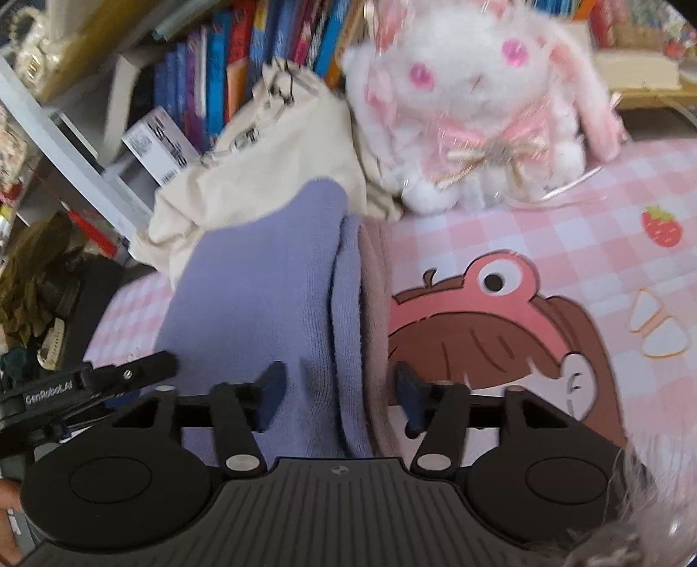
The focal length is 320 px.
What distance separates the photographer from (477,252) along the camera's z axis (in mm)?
209

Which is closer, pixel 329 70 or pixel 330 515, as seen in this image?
pixel 330 515

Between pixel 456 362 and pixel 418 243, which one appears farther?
pixel 418 243

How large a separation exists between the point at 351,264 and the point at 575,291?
0.450 feet

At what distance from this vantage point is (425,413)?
0.086m

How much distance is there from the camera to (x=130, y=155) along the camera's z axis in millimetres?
373

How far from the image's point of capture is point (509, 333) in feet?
0.546

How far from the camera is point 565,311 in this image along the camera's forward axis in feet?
0.510

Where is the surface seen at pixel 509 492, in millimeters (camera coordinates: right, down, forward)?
(31, 36, 44)

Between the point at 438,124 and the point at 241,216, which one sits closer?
the point at 438,124

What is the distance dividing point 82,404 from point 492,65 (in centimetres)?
29.5

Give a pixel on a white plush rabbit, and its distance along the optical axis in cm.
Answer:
(479, 109), 16.4 cm

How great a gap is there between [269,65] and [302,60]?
0.109ft

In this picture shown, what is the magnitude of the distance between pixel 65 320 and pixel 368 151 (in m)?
0.576

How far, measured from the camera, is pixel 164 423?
6.6 centimetres

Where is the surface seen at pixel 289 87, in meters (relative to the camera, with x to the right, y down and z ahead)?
(-0.046, -0.195, 0.266)

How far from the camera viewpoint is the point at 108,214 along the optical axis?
0.362m

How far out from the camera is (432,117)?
182 millimetres
